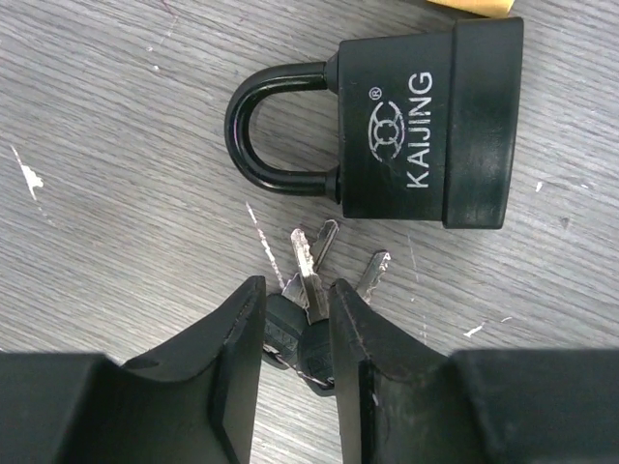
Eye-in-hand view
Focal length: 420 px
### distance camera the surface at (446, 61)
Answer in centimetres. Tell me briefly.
The surface at (446, 61) lies at roughly 11.0 centimetres from the camera.

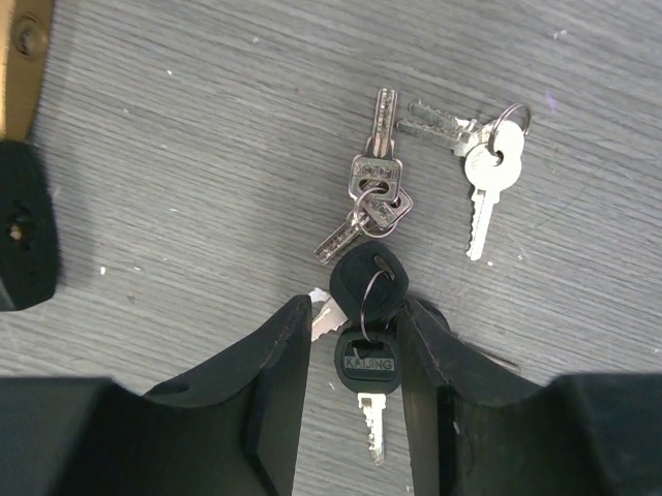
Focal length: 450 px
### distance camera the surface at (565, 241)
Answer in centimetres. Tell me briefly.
The surface at (565, 241) lies at roughly 16.6 centimetres from the camera.

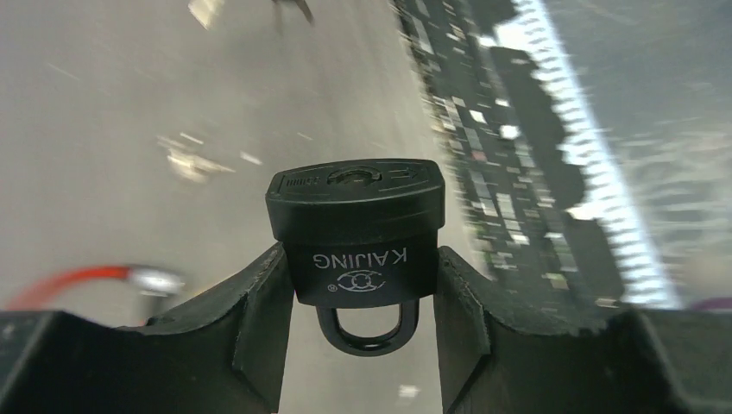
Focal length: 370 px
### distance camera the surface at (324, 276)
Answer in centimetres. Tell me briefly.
The surface at (324, 276) lies at roughly 12.3 centimetres from the camera.

